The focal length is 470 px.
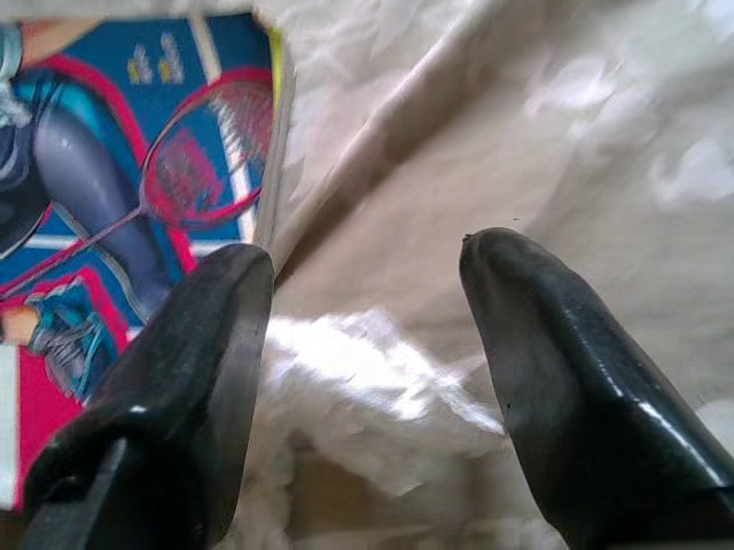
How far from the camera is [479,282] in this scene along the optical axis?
9.4 centimetres

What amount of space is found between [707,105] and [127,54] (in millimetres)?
189

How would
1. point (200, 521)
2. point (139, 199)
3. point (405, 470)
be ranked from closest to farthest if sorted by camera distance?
point (200, 521), point (405, 470), point (139, 199)

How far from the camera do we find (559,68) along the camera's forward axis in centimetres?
15.4

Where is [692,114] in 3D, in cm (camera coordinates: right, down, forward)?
(10.6, -5.2, 14.6)

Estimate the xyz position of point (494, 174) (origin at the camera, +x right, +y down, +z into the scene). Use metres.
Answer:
(0.042, -0.032, 0.146)

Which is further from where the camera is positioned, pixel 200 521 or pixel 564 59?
pixel 564 59

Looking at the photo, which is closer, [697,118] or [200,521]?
[200,521]

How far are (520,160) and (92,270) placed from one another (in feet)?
0.45

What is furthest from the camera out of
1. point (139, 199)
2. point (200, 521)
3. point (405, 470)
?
point (139, 199)

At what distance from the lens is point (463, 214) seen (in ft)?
0.47

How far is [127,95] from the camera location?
14.7cm

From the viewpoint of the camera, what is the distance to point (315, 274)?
13.8 centimetres

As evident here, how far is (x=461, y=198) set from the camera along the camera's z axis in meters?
0.14

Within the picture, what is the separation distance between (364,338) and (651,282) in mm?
85

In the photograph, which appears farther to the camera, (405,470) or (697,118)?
(697,118)

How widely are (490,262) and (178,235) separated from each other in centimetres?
9.5

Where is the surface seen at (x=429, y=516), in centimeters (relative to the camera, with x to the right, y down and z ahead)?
(1.7, 6.4, 12.1)

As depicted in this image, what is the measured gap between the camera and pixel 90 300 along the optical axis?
0.14 meters

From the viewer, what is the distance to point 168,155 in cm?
14.3

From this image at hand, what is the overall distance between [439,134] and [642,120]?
65 millimetres

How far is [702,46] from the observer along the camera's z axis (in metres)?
0.15
